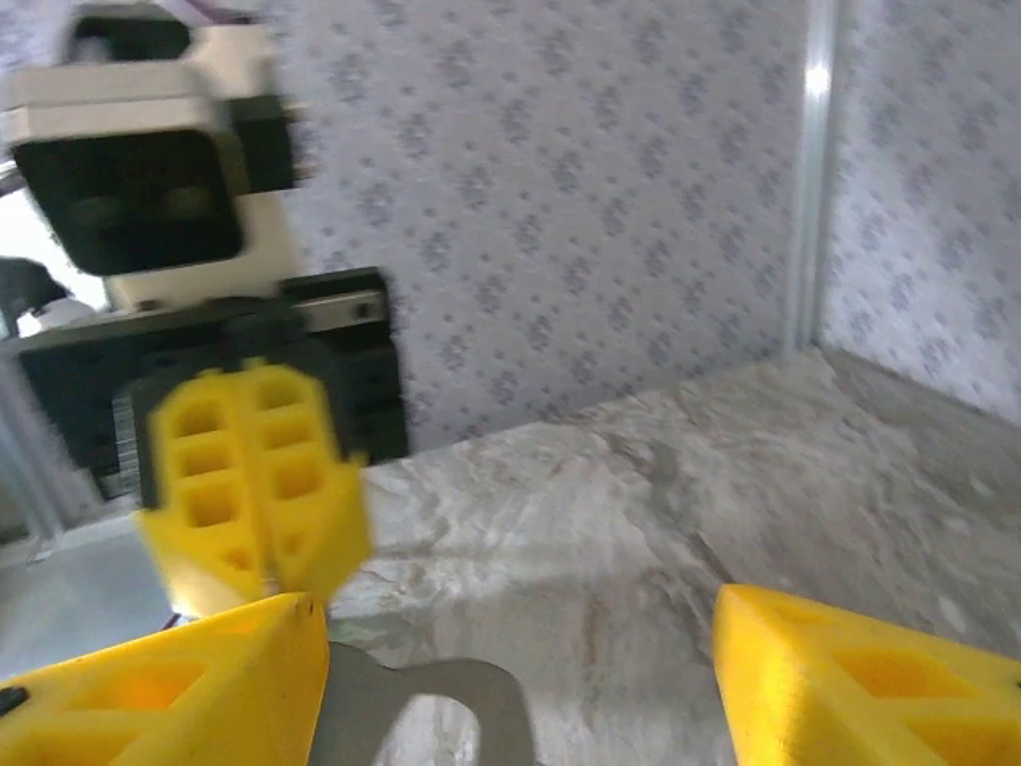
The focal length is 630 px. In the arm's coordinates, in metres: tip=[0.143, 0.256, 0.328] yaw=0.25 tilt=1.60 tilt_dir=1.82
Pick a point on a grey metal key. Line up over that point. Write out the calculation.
Grey metal key: at (418, 714)
Going straight down, the gripper lands: below the picture
Offset right in the picture ≈ -0.111 m
Offset up in the picture ≈ 0.236 m
Picture right, in the arm's axes = (cos(yaw), sin(yaw)) = (cos(0.25), sin(0.25)) = (0.969, 0.247)
Picture up, in the arm's axes = (-sin(yaw), cos(yaw)) = (-0.247, 0.969)
Move = offset right * picture right + offset up * picture up = -0.111 * (0.969, 0.247) + 0.236 * (-0.247, 0.969) = (-0.166, 0.201) m
New position = tip + move = (0.143, 0.256) + (-0.166, 0.201) = (-0.023, 0.457) m
Length of the move = sqrt((-0.166)^2 + 0.201^2) = 0.261 m
Lined up already (within 0.02 m)? 0.261 >= 0.02, so no
